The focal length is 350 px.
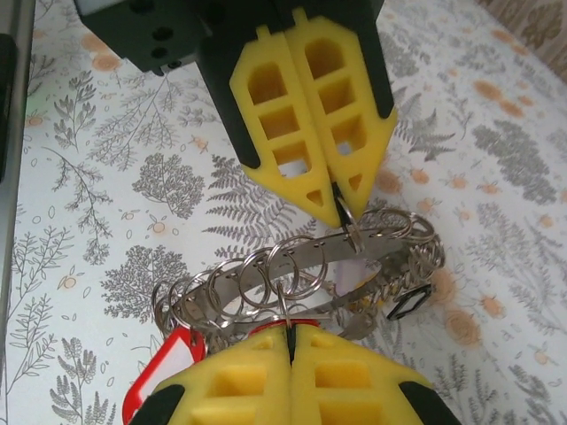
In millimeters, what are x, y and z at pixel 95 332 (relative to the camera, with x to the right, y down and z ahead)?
(-126, 80, 227)

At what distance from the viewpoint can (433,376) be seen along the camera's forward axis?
0.25 m

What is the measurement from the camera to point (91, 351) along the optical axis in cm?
22.0

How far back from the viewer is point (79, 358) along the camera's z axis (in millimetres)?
217

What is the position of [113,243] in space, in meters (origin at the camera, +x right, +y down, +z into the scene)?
(-0.132, 0.024, 0.263)

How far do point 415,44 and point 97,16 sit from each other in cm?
51.9

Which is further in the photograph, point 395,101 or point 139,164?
point 395,101

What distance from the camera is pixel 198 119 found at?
0.35 m

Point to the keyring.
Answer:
[310,258]

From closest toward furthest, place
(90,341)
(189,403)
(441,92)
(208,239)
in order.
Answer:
1. (189,403)
2. (90,341)
3. (208,239)
4. (441,92)

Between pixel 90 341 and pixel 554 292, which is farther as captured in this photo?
pixel 554 292

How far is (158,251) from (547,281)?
0.34m

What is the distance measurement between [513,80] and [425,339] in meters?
0.44

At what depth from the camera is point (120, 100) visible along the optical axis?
13.66 inches

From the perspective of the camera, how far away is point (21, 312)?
0.23 m

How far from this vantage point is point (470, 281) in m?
0.30

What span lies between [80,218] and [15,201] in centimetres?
5.3

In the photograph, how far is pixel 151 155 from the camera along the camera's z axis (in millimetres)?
315
